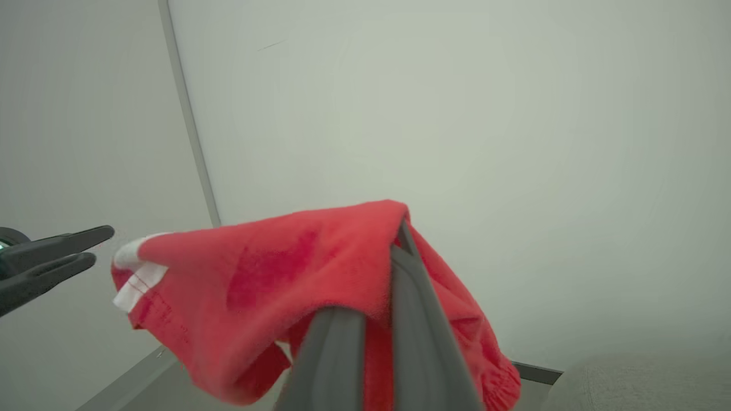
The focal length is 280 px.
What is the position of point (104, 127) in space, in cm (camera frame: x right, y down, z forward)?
(-58.9, -22.7, 62.3)

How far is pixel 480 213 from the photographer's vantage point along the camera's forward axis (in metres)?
0.570

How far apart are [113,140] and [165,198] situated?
0.563 feet

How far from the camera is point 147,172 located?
70.6cm

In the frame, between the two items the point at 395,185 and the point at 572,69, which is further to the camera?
the point at 395,185

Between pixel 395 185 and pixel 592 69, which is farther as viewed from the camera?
pixel 395 185

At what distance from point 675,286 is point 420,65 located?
59.6 centimetres

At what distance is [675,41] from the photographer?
372 millimetres

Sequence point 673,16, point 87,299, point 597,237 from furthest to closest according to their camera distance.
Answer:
point 87,299
point 597,237
point 673,16

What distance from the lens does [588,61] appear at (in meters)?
0.420

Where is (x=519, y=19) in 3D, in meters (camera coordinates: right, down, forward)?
(0.243, -0.328, 0.438)

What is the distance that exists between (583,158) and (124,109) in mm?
967

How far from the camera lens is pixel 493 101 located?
1.612 feet

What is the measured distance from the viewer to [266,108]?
2.275ft

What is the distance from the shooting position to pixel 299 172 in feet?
2.337

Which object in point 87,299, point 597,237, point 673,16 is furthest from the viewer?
point 87,299

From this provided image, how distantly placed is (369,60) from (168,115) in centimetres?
55.5

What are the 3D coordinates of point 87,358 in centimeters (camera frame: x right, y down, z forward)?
(-65.9, 31.3, 64.6)

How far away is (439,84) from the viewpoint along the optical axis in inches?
20.35

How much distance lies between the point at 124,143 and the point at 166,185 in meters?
0.132

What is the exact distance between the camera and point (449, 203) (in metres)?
0.587

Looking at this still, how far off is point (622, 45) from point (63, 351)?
1197mm

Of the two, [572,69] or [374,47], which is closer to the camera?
[572,69]
